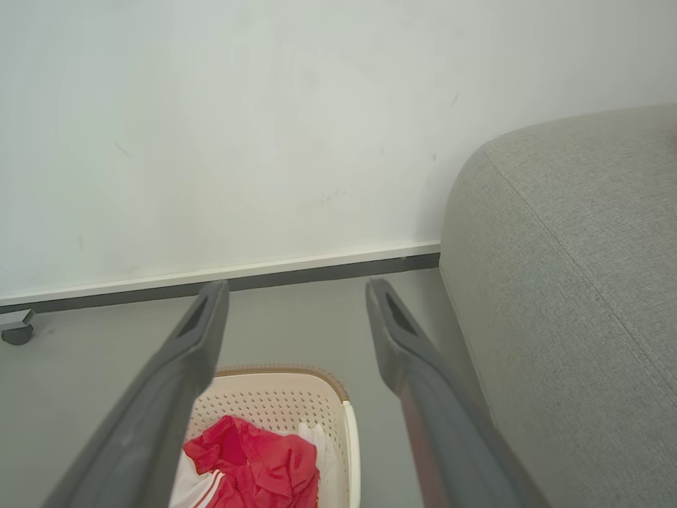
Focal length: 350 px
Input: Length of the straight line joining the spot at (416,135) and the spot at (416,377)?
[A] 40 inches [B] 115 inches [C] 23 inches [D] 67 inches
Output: C
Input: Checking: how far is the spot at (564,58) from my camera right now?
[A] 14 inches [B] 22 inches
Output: B
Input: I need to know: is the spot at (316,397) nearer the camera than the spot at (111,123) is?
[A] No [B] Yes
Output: B
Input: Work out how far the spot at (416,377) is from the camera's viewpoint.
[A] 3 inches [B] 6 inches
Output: A
